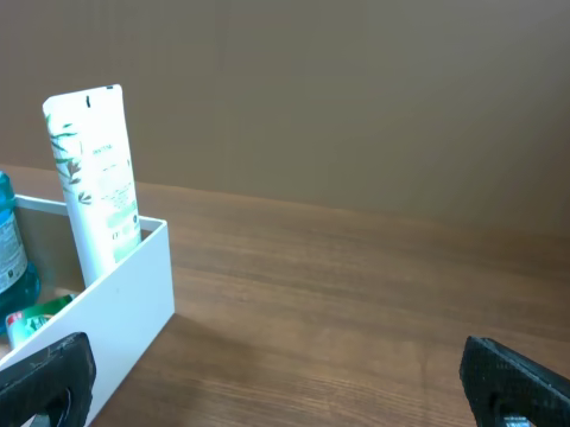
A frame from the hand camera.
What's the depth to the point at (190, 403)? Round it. The depth of the point at (190, 403) is 29 centimetres.
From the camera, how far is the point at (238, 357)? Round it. The distance from the camera to the point at (238, 357) is 33 centimetres.
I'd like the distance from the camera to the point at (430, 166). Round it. Seen from the camera, the point at (430, 166) lies at a depth of 57 centimetres.
